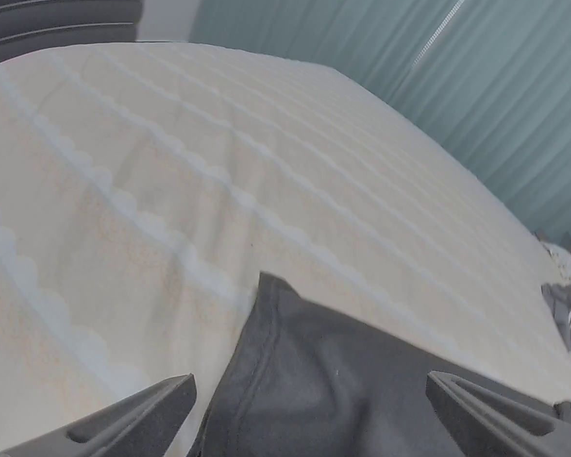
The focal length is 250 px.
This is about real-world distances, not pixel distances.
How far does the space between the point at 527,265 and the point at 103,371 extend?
83.8 centimetres

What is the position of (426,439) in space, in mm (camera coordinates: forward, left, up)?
(107, -85, -129)

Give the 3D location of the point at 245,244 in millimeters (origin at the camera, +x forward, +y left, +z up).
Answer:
(180, 29, -11)

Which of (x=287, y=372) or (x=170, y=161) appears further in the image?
(x=170, y=161)

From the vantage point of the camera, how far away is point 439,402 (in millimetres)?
67

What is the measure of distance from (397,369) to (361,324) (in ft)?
0.129

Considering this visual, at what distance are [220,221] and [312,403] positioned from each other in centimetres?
13.5

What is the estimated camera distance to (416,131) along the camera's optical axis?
92.8 centimetres

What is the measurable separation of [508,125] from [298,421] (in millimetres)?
1789

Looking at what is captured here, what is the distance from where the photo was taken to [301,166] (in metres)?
0.286

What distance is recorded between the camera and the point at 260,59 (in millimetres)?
623

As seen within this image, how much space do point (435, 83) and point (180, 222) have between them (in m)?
1.651

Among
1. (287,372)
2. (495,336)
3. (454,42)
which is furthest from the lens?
(454,42)

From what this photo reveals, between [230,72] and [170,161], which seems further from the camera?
[230,72]

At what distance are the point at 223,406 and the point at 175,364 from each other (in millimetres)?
31

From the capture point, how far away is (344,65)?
1440 millimetres

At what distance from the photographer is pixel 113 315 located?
0.365ft

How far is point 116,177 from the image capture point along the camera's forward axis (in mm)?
170

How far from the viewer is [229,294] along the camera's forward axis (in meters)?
0.147

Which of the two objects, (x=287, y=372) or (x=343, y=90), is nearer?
(x=287, y=372)

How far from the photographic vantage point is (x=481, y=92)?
1.114 m

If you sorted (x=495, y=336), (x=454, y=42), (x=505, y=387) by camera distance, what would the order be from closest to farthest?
(x=505, y=387)
(x=495, y=336)
(x=454, y=42)

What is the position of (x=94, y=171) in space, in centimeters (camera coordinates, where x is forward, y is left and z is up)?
(16.4, 14.2, 4.5)
